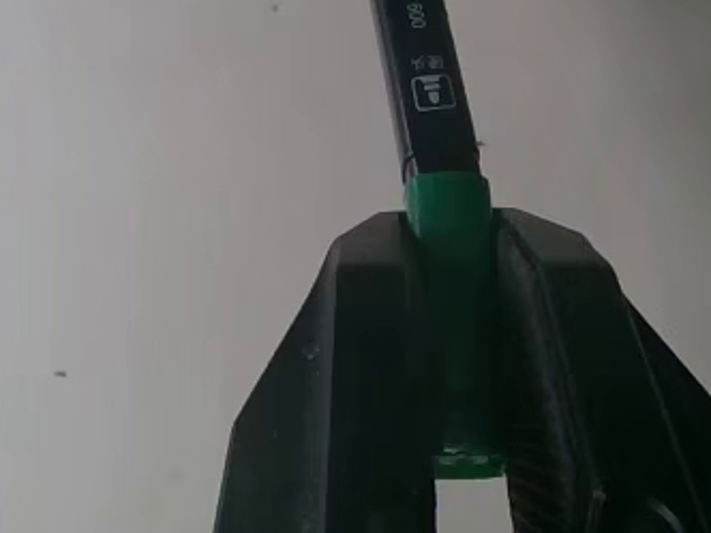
How much distance separates the camera from the point at [549, 450]? [metres] Reply in plain English.
Answer: The depth is 0.071 meters.
How far does the point at [315, 399] sit from the green cap near [450, 208]? [metres] Reply in plain English.
Answer: About 0.032 meters, straight-line.
Determine whether the point at [652, 26] is positioned farther from the camera than the green cap near [450, 208]. Answer yes or no.
Answer: Yes
Find the distance between the point at [446, 232] and the camera. [metres] Reply in plain English.
Answer: Around 0.092 meters.
